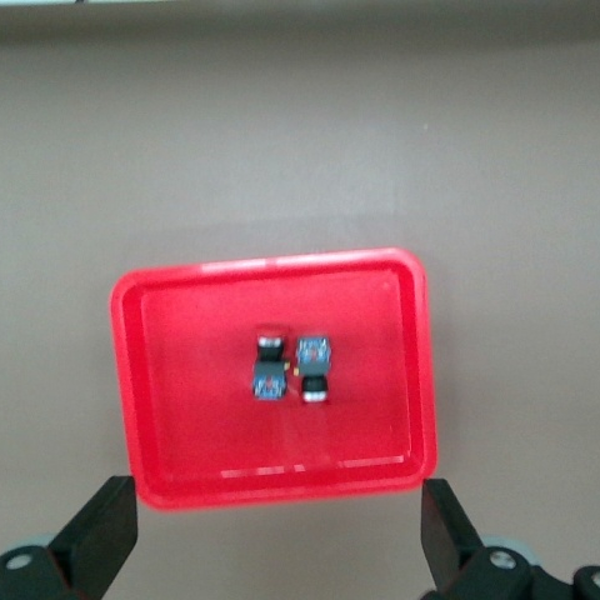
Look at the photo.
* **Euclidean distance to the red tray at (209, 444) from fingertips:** 41.6 cm.
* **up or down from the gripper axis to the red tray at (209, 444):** Down.
